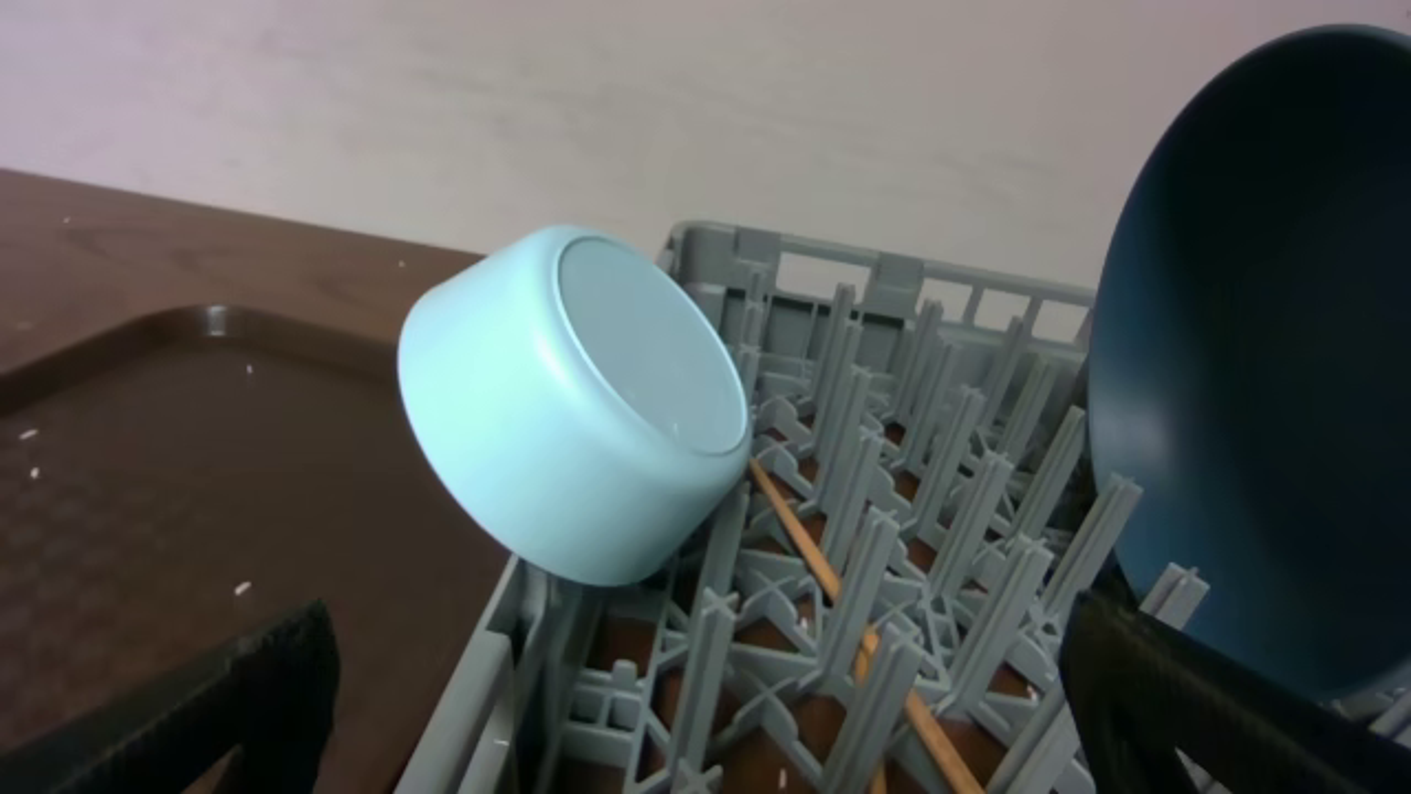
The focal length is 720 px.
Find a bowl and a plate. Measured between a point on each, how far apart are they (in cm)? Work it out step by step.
Bowl: pixel (576, 409), depth ≈ 18.1 cm
Plate: pixel (1282, 353), depth ≈ 25.7 cm
Difference across the image ≈ 24.3 cm
Depth difference = 25.7 − 18.1 = 7.6 cm
Straight-line distance = √(difference across the image² + depth difference²) = √(24.3² + 7.6²) = 25.5 cm
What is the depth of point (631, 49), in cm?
52.9
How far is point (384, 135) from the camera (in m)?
0.58
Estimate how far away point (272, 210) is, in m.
0.63
